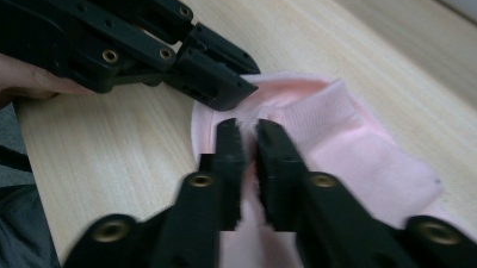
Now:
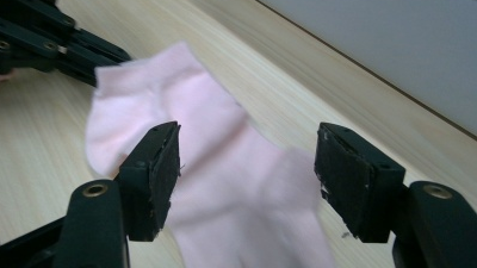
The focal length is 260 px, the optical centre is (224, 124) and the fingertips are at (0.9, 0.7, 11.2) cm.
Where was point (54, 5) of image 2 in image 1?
out of view
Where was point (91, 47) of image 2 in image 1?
[210, 50]
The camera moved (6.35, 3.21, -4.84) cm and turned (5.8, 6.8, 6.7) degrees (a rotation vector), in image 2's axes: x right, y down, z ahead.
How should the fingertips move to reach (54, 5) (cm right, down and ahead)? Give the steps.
In image 1: out of view, so can't triangulate
Estimated depth: about 17.2 cm
Right of the camera: about -11.4 cm
Down from the camera: about -8.0 cm
Offset = (right, down, depth) - fingertips = (-11.4, -8.0, 17.2) - (0.9, 0.7, 11.2) = (-12.3, -8.7, 6.0) cm
If I closed now, would that point be between the fingertips? no
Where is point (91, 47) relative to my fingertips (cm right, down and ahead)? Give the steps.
In image 1: (210, 50)
Lens distortion: small
Corrected for the turn = (210, 50) rotated by (-5.8, -6.8, -6.7) degrees = (172, 81)
Parallax in x = 172 - 91 = 81 px
Pixels from centre = 172 - 224 = -52 px
Depth = (focal length * move right - pixels from centre * move ahead) / parallax = (260 * 6.35 - (-52) * (-4.84)) / 81 = (1651 - 251.68) / 81 = 1399.32 / 81 = 17.3 cm
Right of the camera: about -9.0 cm
Down from the camera: about -5.2 cm
Offset = (right, down, depth) - fingertips = (-9.0, -5.2, 17.3) - (0.9, 0.7, 11.2) = (-9.9, -5.9, 6.1) cm
If I closed now, would that point be between the fingertips? no
